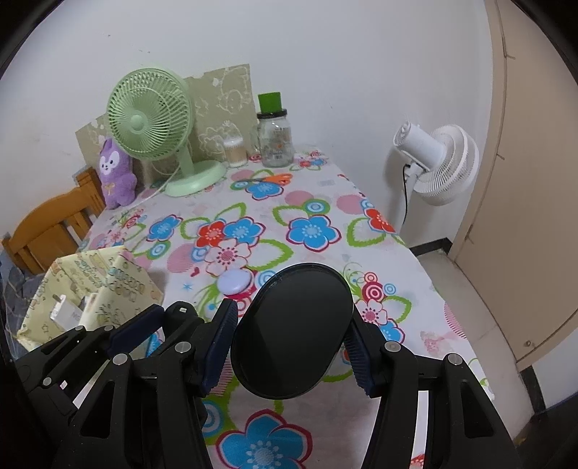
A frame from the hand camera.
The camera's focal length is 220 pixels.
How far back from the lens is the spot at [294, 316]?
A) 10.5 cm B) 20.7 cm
A

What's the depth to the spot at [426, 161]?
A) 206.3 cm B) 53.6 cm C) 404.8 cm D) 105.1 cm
B

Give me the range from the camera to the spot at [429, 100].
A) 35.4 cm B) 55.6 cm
B

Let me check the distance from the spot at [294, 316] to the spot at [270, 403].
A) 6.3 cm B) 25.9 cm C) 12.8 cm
C

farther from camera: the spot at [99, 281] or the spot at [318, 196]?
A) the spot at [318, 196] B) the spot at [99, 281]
A

